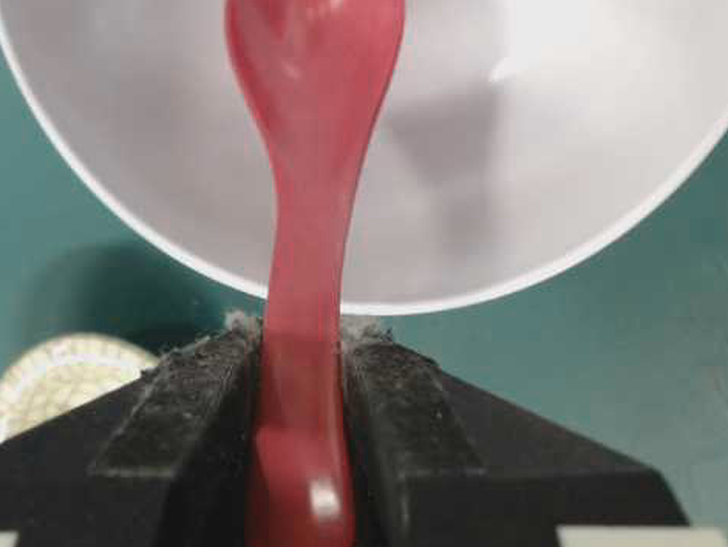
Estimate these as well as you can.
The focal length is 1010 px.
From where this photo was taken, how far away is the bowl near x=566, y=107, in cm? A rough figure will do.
I'd say 22 cm.

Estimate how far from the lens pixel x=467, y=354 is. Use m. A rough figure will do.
The camera is 0.27 m from pixel x=467, y=354.

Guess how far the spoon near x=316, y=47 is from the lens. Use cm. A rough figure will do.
The depth is 17 cm.

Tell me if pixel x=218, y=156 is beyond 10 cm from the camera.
yes

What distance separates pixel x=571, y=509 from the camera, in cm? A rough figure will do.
Pixel x=571, y=509 sits about 8 cm away.

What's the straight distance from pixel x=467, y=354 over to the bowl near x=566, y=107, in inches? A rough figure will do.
3 in or so.

